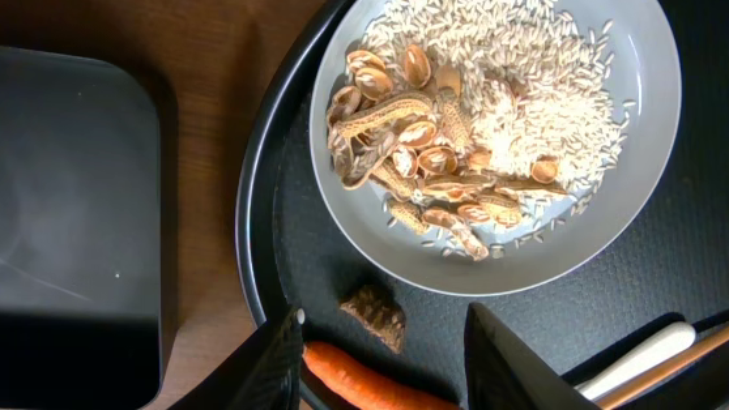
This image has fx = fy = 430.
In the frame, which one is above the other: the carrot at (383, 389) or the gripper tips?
the gripper tips
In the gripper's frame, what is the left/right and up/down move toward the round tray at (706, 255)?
right: 0.205 m, then down: 0.092 m
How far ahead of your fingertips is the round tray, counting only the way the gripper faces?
0.148 m
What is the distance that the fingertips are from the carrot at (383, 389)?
0.198 m
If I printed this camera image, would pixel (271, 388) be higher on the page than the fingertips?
no
